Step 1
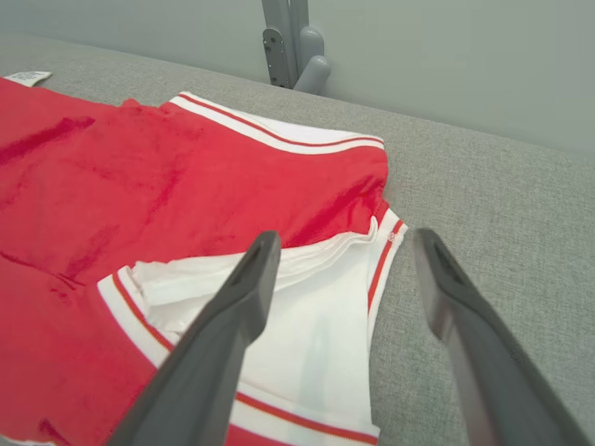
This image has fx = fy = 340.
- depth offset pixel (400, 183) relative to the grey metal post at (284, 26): -300 millimetres
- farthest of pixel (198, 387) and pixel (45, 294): Pixel (45, 294)
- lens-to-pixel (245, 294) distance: 82 millimetres
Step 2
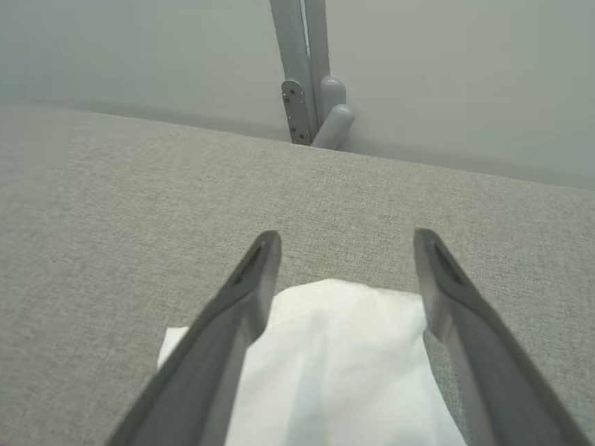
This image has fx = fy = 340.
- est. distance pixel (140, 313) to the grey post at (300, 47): 425 millimetres
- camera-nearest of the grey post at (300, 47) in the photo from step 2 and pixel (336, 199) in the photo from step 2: Pixel (336, 199) in the photo from step 2
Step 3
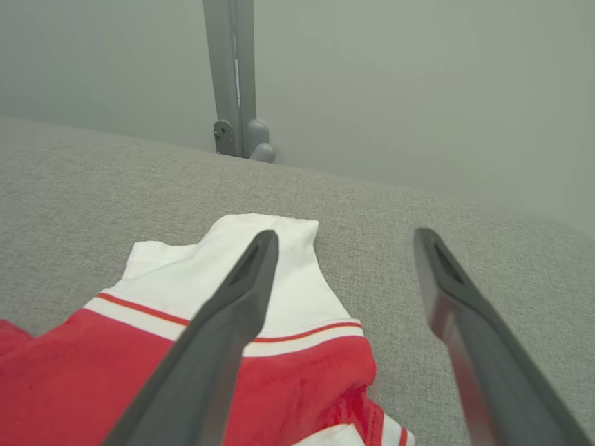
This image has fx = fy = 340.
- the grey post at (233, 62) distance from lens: 569 millimetres
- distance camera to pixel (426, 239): 94 millimetres
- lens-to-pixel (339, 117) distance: 595 millimetres
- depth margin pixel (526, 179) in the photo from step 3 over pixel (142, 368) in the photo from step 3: 397 millimetres
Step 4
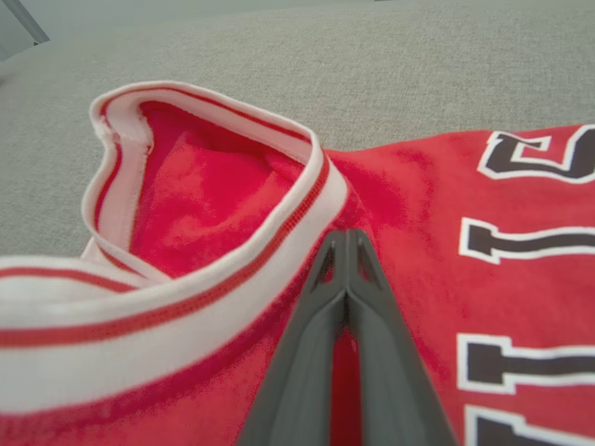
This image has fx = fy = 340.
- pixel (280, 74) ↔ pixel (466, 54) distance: 122 millimetres
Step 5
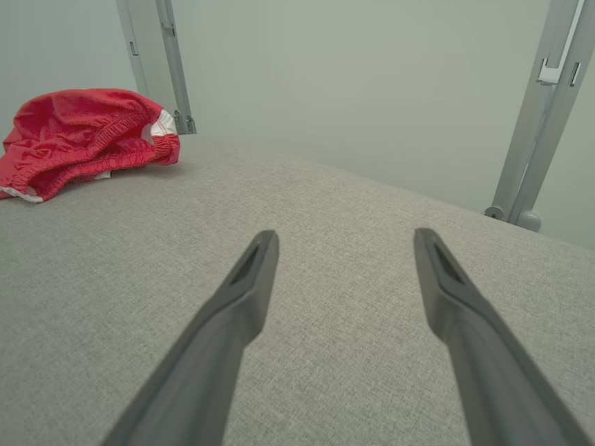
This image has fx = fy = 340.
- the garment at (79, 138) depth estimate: 433 millimetres
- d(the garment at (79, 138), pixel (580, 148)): 723 millimetres
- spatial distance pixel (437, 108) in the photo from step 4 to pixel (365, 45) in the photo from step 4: 93 millimetres
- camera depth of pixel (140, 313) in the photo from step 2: 193 millimetres
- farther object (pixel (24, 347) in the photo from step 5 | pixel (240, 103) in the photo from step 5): Pixel (240, 103) in the photo from step 5
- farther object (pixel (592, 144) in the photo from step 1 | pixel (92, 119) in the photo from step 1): Pixel (592, 144) in the photo from step 1
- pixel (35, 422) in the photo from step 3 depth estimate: 171 millimetres
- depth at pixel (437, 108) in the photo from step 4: 173 millimetres
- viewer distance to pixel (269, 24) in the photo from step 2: 461 millimetres
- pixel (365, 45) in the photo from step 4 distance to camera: 234 millimetres
